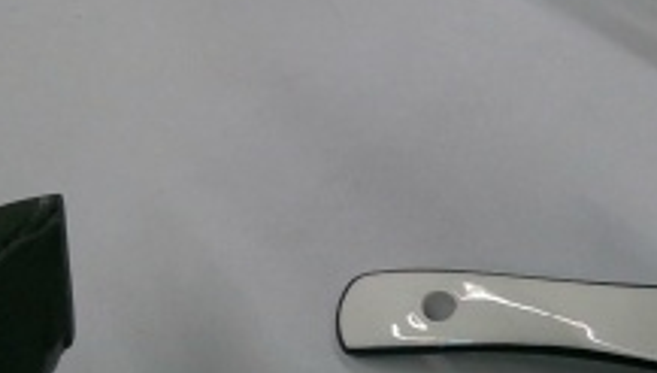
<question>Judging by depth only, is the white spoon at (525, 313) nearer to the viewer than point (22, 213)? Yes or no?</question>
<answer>no</answer>
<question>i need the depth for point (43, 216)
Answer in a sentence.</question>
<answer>It's 8 centimetres away.</answer>
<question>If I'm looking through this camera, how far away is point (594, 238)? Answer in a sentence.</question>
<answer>I'd estimate 14 centimetres.</answer>
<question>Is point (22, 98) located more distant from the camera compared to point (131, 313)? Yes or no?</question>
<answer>yes</answer>
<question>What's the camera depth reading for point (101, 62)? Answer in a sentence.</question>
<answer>The depth is 18 centimetres.</answer>
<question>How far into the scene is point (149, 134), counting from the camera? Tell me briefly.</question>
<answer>About 16 centimetres.</answer>
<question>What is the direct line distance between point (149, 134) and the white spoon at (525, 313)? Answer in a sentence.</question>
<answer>That's roughly 10 centimetres.</answer>
